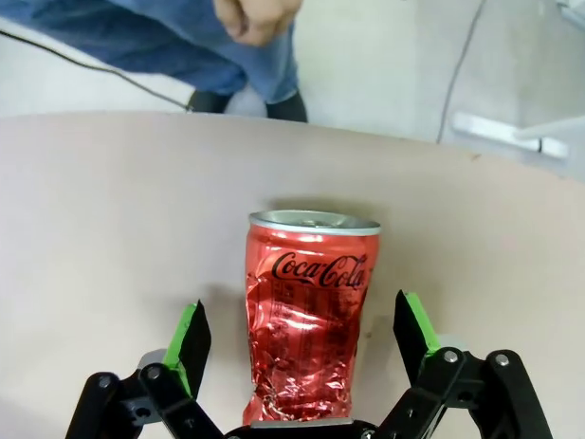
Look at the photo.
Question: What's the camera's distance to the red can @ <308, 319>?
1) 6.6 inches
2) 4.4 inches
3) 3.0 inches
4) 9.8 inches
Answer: 2

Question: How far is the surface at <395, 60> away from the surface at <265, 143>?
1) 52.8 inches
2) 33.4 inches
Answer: 2

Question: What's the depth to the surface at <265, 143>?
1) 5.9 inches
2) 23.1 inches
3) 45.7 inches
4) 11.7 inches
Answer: 1

